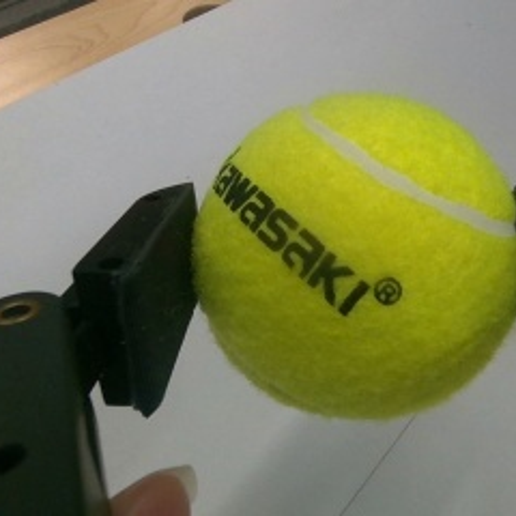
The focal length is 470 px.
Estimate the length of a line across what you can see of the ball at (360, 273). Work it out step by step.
Physical size ~ 6.5 cm
Edge pixels: (360, 93), (360, 418)
Size in pixels = 418 - 93 = 325 px
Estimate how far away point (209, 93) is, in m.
0.31
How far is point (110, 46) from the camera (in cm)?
36.5
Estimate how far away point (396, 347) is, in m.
0.08
